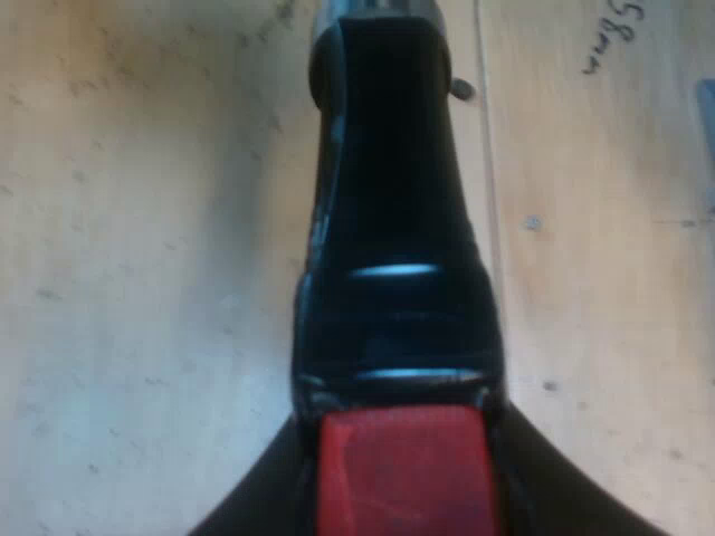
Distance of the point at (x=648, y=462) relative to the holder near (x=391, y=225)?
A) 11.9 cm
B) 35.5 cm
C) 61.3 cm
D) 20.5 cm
D)
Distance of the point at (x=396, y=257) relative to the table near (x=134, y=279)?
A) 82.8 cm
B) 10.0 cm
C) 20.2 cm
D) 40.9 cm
C)
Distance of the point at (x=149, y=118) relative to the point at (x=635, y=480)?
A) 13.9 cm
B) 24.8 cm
B)
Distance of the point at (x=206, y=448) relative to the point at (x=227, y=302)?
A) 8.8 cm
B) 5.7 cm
B)
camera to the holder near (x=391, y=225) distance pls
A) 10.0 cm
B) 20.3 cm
A)
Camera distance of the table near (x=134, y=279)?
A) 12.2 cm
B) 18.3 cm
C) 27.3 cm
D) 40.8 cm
C)
